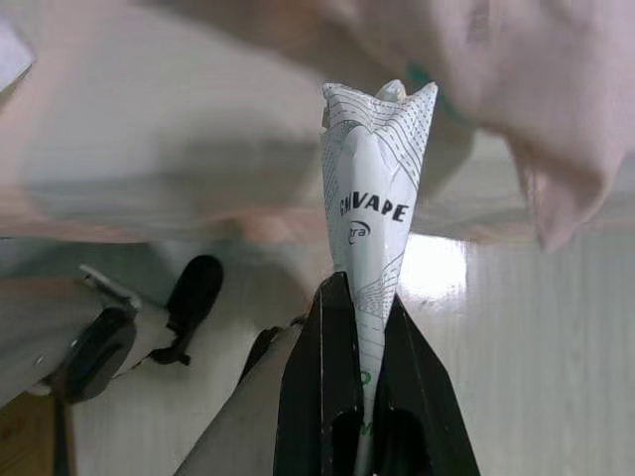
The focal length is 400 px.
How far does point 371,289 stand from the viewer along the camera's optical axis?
0.254ft

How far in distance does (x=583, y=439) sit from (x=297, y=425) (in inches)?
30.25

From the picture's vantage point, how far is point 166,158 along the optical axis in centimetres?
23.8

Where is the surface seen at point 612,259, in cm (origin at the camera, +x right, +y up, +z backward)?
(47.2, -4.4, -64.3)

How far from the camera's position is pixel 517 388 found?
643 millimetres

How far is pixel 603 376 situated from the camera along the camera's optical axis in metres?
0.637

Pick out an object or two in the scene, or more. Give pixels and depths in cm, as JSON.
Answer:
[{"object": "folded white packet", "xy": [378, 188], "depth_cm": 8.4}]

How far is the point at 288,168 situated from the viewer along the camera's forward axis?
0.738 ft

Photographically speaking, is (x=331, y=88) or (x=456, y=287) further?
(x=456, y=287)

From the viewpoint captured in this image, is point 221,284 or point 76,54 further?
point 221,284

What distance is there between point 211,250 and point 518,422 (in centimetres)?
57.0

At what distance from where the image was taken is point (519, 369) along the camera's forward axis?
64.3 centimetres

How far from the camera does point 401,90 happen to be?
0.117 meters

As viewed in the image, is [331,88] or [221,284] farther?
[221,284]

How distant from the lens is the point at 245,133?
22.6cm

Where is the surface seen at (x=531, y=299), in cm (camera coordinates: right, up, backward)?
(34.4, -11.0, -64.5)

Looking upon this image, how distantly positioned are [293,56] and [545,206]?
160mm

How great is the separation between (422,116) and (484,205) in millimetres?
140
